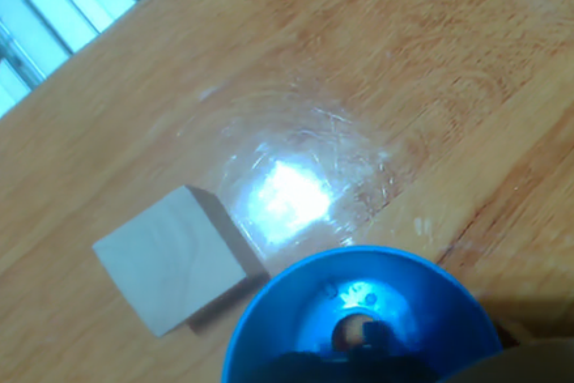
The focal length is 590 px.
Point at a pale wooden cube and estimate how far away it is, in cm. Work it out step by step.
Location: (178, 258)
Endpoints: (145, 209), (208, 304)
Apparent span = √((208 − 145)² + (304 − 209)²) = 114 px
Real span ≈ 4.8 cm
Depth = focal length × real span / apparent span = 590 × 4.8 / 114 = 24.8 cm
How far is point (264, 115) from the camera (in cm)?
30.6
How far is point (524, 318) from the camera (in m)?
0.294
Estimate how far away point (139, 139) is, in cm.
30.7
